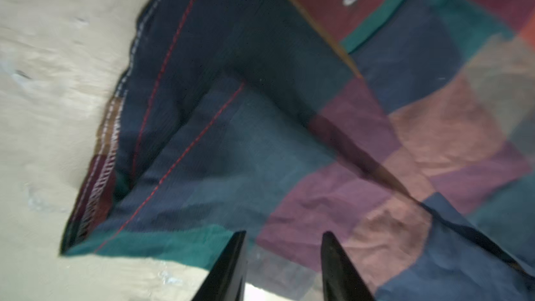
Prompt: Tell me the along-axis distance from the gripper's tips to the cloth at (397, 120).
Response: About 43 millimeters.

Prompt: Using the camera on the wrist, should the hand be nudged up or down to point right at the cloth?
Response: Up.

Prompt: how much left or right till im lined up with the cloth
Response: Right by 63 millimeters.

